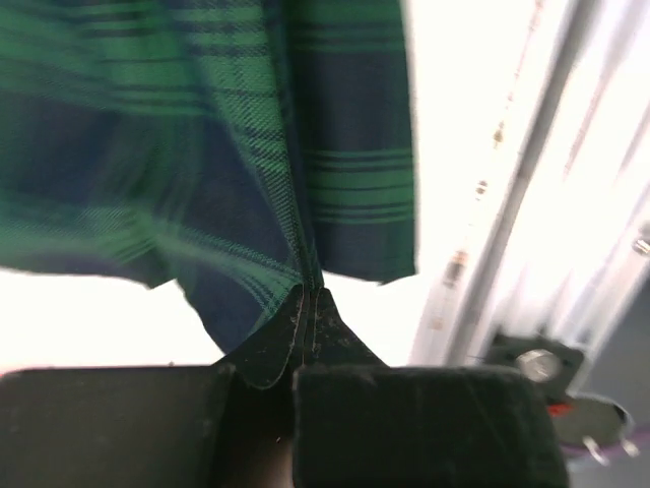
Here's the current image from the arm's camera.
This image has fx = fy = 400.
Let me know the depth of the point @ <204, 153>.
That's 7.2in.
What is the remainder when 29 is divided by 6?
The remainder is 5, since 6 times 4 is 24.
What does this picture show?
A dark gripper is pinching a green and navy plaid cloth above a bright white surface, with a metal rail or frame on the right.
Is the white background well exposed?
No, it's overexposed.
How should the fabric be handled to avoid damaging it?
Grip it gently and don't yank.
